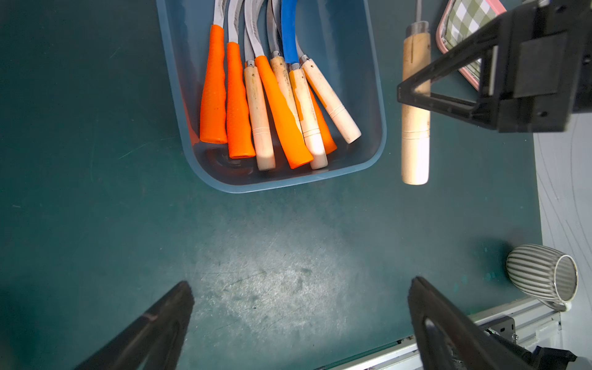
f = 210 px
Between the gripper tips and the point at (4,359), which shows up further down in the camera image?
the point at (4,359)
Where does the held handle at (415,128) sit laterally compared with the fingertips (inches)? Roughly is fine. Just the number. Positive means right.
4
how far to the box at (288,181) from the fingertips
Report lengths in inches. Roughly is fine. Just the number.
6
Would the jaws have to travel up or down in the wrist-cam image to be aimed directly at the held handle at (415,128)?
up
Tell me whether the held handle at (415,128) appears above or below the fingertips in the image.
above
